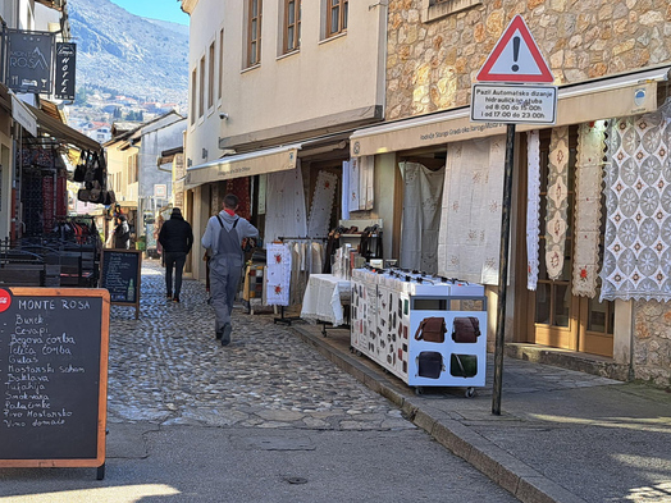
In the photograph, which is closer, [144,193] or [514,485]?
[514,485]

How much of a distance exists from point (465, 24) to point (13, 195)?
9.81 metres

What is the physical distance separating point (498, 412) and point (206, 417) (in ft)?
7.24

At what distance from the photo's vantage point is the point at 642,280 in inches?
323

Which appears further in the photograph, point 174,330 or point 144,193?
point 144,193

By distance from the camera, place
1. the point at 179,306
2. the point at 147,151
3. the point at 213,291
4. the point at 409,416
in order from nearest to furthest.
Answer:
the point at 409,416 → the point at 213,291 → the point at 179,306 → the point at 147,151

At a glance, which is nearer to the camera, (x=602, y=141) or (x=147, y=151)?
(x=602, y=141)

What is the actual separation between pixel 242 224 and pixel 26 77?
4455mm

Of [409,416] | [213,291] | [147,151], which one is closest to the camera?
[409,416]

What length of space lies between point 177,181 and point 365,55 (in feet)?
84.6

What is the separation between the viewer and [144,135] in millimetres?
50247

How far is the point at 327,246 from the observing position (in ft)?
49.8

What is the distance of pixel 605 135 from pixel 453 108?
3012mm

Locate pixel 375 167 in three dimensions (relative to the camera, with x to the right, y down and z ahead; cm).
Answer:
(58, -122, 1357)

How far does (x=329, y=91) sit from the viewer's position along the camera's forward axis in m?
15.0

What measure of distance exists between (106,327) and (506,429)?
2.83 meters

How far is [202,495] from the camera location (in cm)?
511

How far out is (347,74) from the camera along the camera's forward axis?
47.1 feet

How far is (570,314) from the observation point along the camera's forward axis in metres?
9.73

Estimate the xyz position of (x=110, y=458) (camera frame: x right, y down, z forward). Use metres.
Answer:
(-1.37, 1.27, 5.87)

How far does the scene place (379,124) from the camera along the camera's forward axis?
13250 mm

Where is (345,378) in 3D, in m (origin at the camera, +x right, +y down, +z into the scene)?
(0.10, 1.24, 9.29)

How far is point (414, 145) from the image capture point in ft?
37.5
